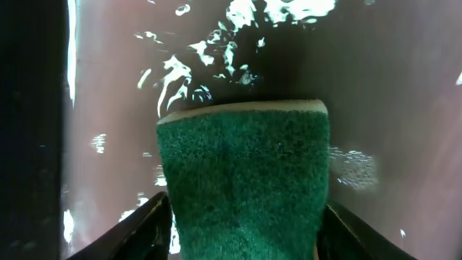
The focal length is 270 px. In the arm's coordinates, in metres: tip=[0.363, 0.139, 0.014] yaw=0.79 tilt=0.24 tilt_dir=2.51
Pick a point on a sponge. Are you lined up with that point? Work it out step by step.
Sponge: pixel (243, 150)
Going straight down, the gripper lands at: (241, 207)
Offset right in the picture ≈ 0.000 m
Offset up in the picture ≈ 0.024 m
Picture right, in the arm's axes = (cos(yaw), sin(yaw)) = (cos(0.79), sin(0.79)) = (0.704, 0.710)
Picture up, in the arm's axes = (-sin(yaw), cos(yaw)) = (-0.710, 0.704)
Move = offset right × picture right + offset up × picture up = 0.000 × (0.704, 0.710) + 0.024 × (-0.710, 0.704) = (-0.017, 0.017) m
Goal = tip + move = (0.363, 0.139) + (-0.017, 0.017) = (0.346, 0.156) m
Distance to move = √((-0.017)² + 0.017²) = 0.024 m
Lined up (within 0.02 m)? 0.024 ≥ 0.02, so no
